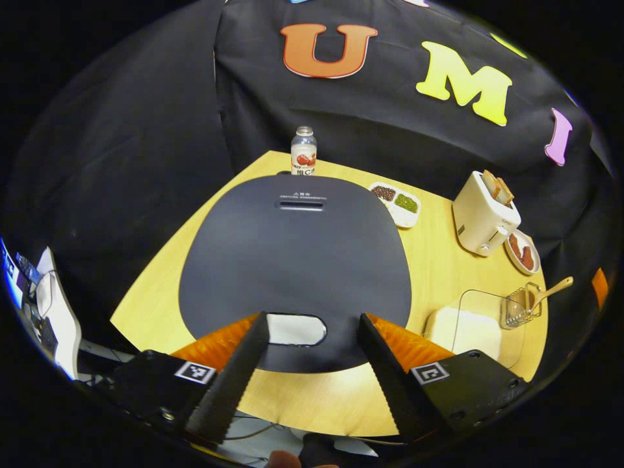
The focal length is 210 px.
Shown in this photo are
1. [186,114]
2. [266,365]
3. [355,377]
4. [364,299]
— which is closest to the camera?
[266,365]

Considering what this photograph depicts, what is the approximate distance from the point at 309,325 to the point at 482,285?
441 mm

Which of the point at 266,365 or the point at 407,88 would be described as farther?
the point at 407,88

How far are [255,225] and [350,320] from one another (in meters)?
0.127

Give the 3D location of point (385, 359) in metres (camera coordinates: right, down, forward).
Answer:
(0.038, 0.075, 0.085)

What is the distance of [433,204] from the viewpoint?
0.524m

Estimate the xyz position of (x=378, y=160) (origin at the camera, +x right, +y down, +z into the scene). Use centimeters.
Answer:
(22.8, -28.8, 65.2)

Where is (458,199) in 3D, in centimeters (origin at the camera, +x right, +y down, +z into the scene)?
(41.6, -11.2, 47.7)

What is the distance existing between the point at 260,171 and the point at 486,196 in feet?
1.960

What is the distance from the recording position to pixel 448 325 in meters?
0.244

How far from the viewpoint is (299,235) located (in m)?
0.185

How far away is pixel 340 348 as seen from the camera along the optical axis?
0.402ft

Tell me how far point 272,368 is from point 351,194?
0.687 ft

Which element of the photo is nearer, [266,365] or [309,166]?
[266,365]

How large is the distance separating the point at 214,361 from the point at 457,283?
441 mm

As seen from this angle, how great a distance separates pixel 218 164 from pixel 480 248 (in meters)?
0.959

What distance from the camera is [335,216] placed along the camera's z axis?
204mm

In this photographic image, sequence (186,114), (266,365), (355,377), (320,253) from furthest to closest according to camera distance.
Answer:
(186,114)
(355,377)
(320,253)
(266,365)

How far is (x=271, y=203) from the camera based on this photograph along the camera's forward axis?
21.5 cm

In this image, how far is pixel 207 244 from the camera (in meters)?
0.172

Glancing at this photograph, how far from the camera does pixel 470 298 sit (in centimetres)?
23.3

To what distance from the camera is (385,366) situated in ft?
0.270

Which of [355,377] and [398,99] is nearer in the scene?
[355,377]
